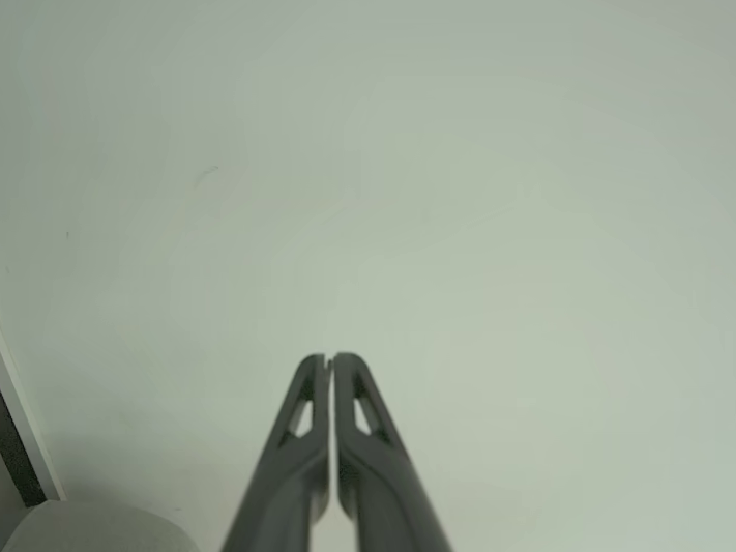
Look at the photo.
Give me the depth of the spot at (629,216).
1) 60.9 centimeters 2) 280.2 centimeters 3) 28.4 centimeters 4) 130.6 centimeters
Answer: 1) 60.9 centimeters
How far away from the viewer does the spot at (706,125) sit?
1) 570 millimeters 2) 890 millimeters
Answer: 1) 570 millimeters
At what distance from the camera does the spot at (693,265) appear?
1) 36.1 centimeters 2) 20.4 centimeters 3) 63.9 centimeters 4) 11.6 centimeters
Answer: 3) 63.9 centimeters
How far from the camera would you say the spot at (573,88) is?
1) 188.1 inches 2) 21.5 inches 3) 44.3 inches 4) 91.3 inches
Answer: 2) 21.5 inches
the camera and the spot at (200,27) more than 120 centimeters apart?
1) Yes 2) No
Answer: 2) No
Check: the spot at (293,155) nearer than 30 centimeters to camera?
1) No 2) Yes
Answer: 1) No
